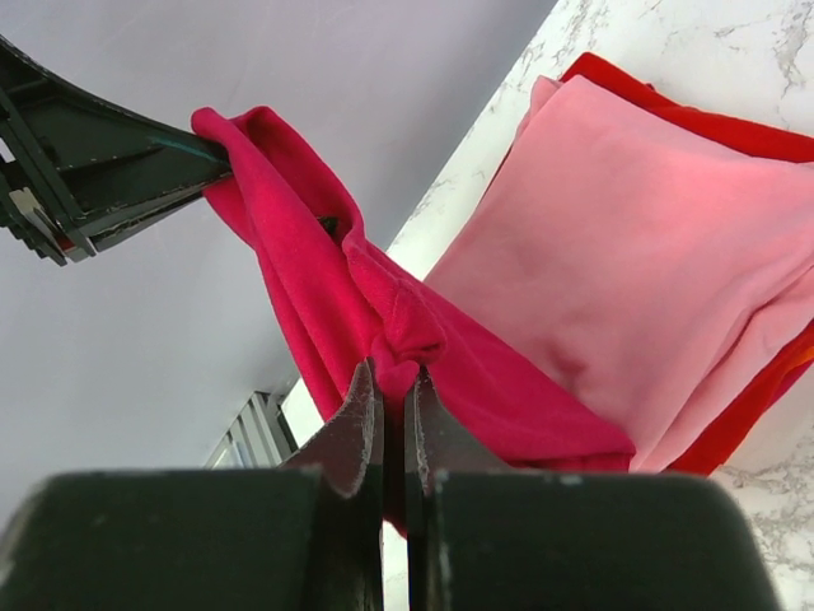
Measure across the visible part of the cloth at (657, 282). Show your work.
Real size ≈ 20.6 cm
Opposite edges: (490, 187), (779, 351)
Size in the image = √((779 - 490)² + (351 - 187)²) = 332 px
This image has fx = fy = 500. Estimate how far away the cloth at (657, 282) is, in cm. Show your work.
Distance from the camera = focal length · real size / size in the image = 500 · 20.6 / 332 = 31.0 cm
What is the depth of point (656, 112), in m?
0.311
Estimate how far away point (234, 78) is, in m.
0.439
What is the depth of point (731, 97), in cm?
34.7
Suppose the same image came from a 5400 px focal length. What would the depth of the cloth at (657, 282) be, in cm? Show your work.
Distance from the camera = focal length · real size / size in the image = 5400 · 20.6 / 332 = 335.1 cm
